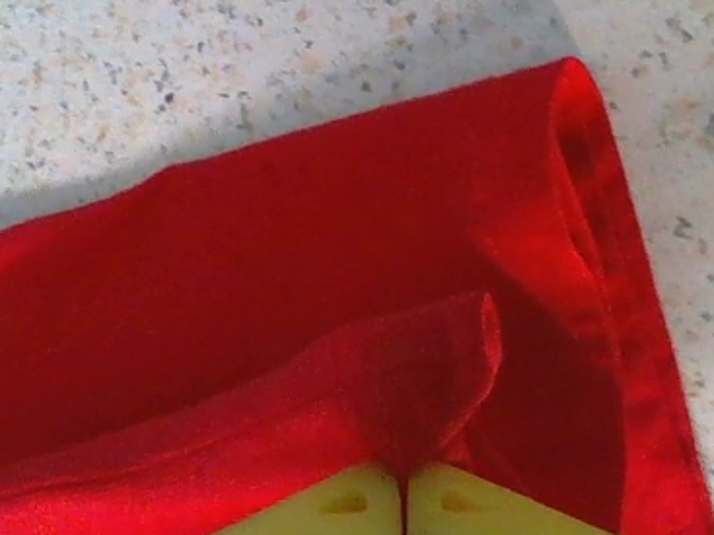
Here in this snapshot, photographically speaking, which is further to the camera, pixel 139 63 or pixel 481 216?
pixel 139 63

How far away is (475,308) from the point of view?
11.6 cm

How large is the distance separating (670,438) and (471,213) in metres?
0.05

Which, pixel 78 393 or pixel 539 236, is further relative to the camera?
pixel 78 393

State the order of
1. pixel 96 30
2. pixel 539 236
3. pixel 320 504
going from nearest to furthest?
pixel 320 504
pixel 539 236
pixel 96 30

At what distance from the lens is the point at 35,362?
18.0 cm

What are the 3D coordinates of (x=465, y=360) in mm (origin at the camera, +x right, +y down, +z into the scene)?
(16, 13, 110)

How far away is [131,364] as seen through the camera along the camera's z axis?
165mm

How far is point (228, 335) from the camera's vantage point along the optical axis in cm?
15.2

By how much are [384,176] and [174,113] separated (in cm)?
6.6

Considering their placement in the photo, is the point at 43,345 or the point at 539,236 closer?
the point at 539,236

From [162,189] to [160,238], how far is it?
11mm

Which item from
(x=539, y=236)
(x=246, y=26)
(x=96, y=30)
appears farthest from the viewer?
(x=96, y=30)

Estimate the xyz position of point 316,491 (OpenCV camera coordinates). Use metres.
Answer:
(-0.004, 0.024, 0.084)

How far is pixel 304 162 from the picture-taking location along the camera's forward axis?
0.15 metres

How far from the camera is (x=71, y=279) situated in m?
0.18

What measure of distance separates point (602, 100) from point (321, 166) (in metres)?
0.05

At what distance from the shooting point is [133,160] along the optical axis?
0.19m

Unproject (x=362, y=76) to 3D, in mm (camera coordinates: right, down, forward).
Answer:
(1, -39, 154)

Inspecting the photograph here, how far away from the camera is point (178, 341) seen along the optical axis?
0.16m

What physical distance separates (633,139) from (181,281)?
93mm

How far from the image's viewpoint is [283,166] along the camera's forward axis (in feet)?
0.49

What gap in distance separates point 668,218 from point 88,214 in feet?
0.43
